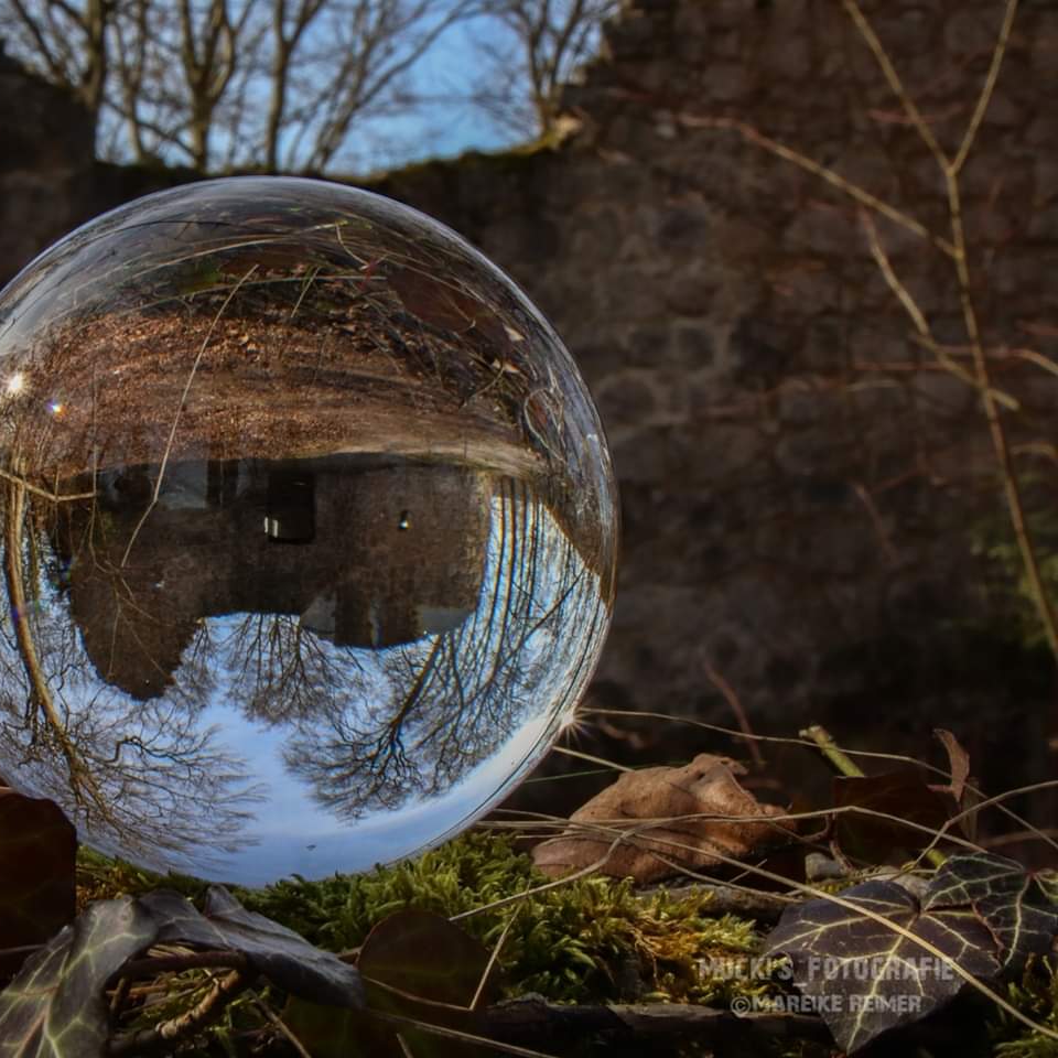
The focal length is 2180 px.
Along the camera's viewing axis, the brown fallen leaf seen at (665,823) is twenty-seven centimetres out.
